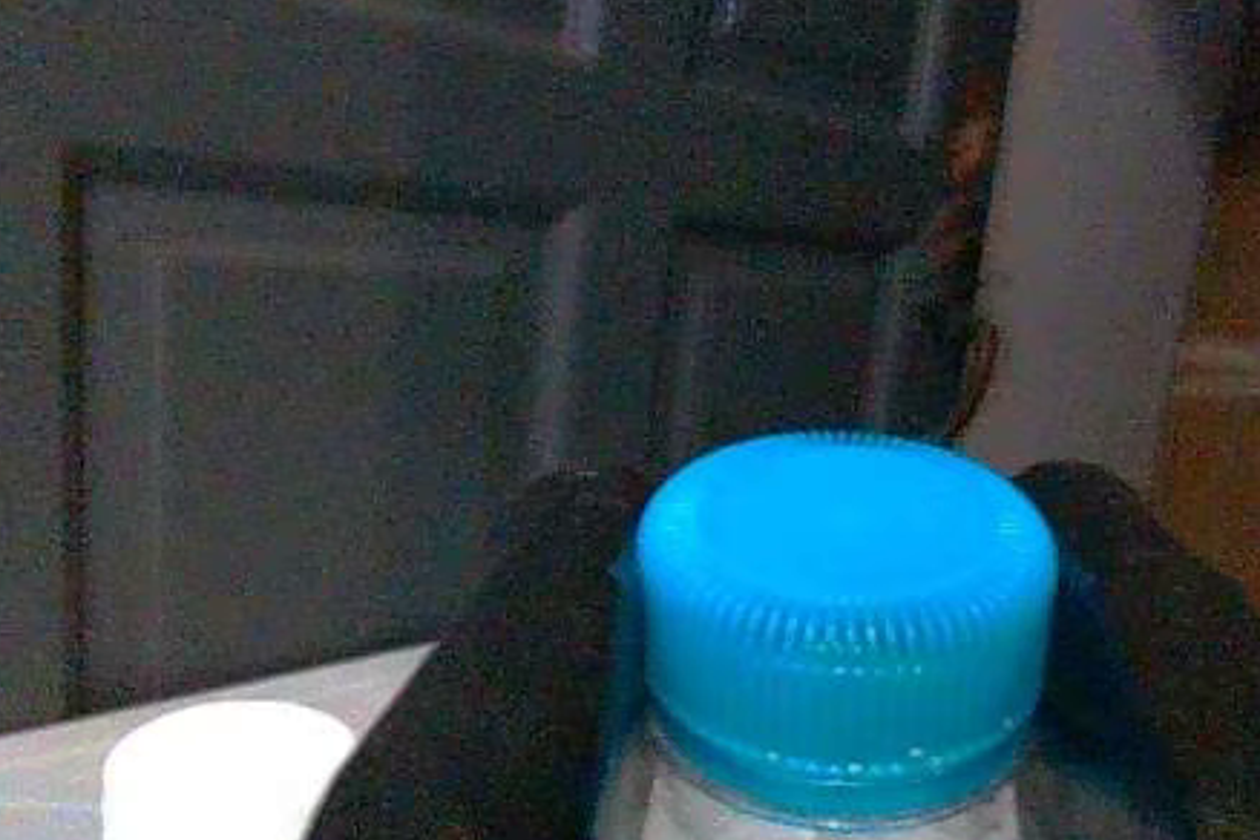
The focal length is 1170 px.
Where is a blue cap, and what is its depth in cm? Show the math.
Position in the image: (847, 588)
Edge pixels: (645, 628), (1045, 628)
Span in pixels = 1045 - 645 = 400 px
True span ~ 2.6 cm
Depth = focal length * true span / span in pixels = 1170 * 2.6 / 400 = 7.6 cm
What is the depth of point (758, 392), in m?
0.761
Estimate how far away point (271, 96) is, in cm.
47.5
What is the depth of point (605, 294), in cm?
63.8
